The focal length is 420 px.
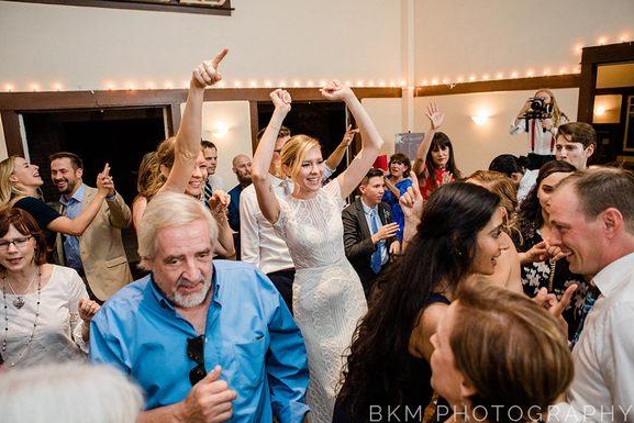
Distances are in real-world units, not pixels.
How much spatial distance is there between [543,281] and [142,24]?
5351mm

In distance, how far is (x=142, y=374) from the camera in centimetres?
134

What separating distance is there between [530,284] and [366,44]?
224 inches

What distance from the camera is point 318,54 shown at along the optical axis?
21.7 feet

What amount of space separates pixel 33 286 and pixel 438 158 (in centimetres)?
381

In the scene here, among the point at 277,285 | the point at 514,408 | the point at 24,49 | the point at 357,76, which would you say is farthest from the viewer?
the point at 357,76

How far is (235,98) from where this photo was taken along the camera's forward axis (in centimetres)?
603

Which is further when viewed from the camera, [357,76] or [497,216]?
[357,76]

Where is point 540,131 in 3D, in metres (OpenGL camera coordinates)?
(2.43, 0.87, -4.61)

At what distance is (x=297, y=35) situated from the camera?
641cm

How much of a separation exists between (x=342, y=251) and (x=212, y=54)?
438 cm

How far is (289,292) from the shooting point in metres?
3.00

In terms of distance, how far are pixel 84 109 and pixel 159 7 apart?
1.61m

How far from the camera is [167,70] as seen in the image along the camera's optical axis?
5.55 m

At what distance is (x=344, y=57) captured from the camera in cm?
685

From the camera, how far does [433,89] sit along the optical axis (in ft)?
23.8

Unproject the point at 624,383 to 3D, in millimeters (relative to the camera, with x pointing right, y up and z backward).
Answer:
(803, -450, -1103)

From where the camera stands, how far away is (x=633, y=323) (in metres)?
1.11

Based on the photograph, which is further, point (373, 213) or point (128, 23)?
point (128, 23)

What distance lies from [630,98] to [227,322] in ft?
28.4

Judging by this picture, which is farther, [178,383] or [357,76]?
[357,76]

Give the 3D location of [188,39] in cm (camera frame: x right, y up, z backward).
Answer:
(-171, 229, -564)

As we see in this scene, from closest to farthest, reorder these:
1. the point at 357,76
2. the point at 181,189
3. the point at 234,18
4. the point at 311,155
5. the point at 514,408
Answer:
1. the point at 514,408
2. the point at 181,189
3. the point at 311,155
4. the point at 234,18
5. the point at 357,76
